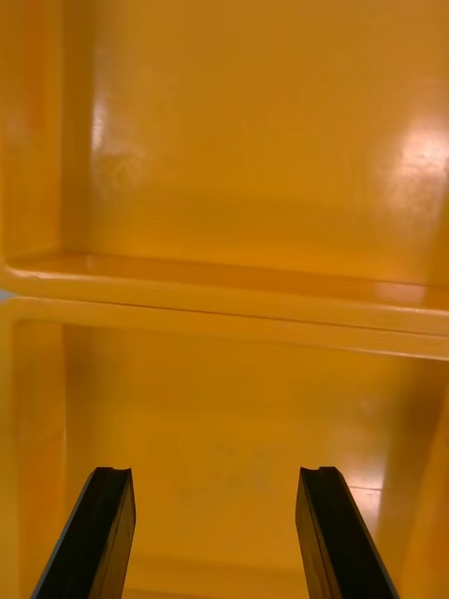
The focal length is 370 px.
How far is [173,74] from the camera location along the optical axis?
0.244 metres

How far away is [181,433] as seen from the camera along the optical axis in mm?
300

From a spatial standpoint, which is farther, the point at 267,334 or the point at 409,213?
the point at 409,213

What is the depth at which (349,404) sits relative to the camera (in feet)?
0.956

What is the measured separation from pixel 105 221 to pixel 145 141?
6.2cm

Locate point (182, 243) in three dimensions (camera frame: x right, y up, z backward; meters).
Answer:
(-0.024, 0.040, -0.268)

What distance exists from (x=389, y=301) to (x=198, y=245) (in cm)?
13.2

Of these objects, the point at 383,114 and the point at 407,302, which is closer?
the point at 407,302

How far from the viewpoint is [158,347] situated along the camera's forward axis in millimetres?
285

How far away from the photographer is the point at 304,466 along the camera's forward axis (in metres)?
0.301

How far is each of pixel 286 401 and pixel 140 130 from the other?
22.8cm

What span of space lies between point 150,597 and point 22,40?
1.446 feet

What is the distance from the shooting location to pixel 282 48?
0.238 metres

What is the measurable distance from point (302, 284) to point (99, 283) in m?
0.124

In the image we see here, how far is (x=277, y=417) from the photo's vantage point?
0.295 metres

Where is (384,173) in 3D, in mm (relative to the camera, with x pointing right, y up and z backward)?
(116, 87, -253)

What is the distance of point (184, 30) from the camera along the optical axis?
0.238 meters

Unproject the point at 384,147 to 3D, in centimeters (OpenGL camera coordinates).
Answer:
(11.5, 10.4, -25.0)

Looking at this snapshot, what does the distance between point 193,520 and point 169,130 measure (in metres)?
0.314

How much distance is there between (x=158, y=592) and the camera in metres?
0.334

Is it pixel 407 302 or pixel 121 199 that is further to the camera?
pixel 121 199
